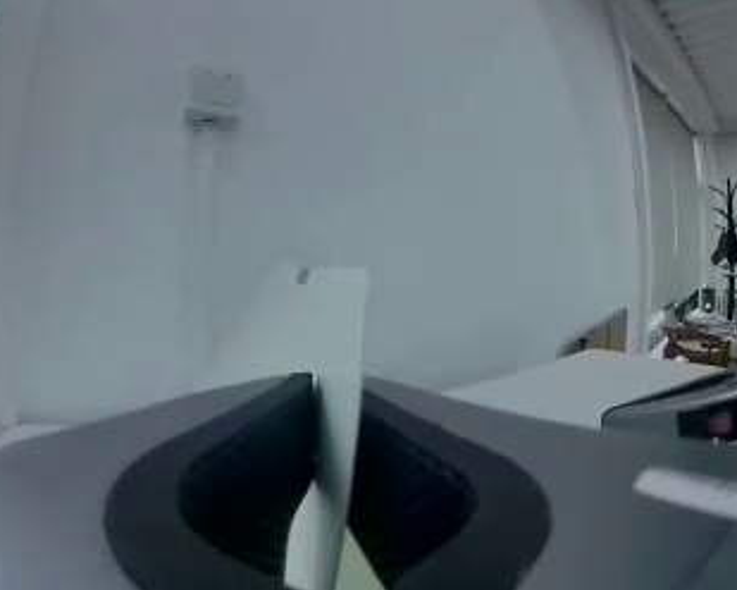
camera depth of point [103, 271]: 42.7 cm.
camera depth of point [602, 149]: 130.9 cm.
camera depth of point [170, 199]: 46.3 cm.
